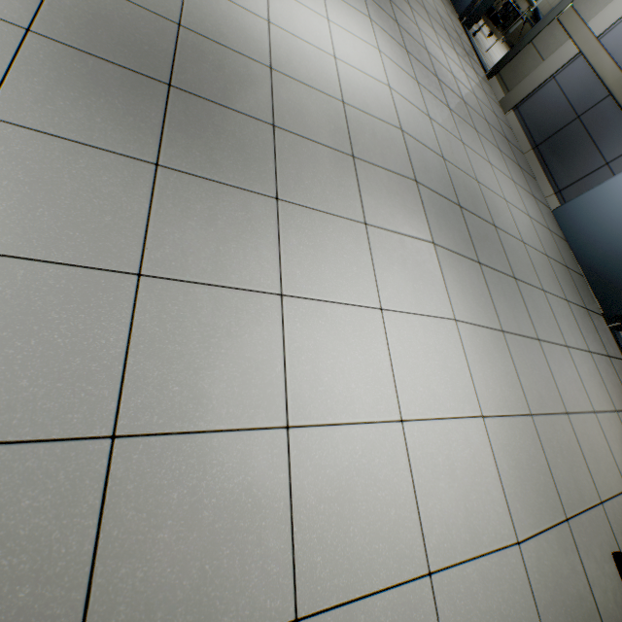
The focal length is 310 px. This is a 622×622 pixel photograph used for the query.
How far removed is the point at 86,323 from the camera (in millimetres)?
912

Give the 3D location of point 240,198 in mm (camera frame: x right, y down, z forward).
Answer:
(-306, -488, 1353)

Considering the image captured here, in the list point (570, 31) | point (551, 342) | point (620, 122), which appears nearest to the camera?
point (551, 342)

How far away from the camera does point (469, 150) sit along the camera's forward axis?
3047 millimetres

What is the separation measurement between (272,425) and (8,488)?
2.14ft

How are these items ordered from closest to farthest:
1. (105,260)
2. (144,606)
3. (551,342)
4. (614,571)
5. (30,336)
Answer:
(144,606)
(30,336)
(105,260)
(614,571)
(551,342)

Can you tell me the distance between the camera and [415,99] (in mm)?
2713

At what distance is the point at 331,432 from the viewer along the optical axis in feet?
3.67

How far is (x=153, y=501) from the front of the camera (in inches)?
32.3

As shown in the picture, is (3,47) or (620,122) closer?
(3,47)

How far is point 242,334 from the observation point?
3.65 ft

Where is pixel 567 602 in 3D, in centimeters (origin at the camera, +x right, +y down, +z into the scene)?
(109, 124, 132)

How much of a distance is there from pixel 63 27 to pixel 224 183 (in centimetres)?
90

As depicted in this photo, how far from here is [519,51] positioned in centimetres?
475

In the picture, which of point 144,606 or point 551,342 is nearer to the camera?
point 144,606

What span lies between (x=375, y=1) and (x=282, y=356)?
3990mm

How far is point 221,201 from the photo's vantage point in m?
1.30

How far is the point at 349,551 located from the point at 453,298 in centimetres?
133

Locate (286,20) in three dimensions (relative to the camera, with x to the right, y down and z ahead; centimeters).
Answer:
(-17, -201, 215)

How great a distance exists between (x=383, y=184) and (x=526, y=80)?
463cm

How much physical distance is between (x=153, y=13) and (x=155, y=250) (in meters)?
1.40

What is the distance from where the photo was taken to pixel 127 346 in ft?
3.07

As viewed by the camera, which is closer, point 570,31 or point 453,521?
point 453,521
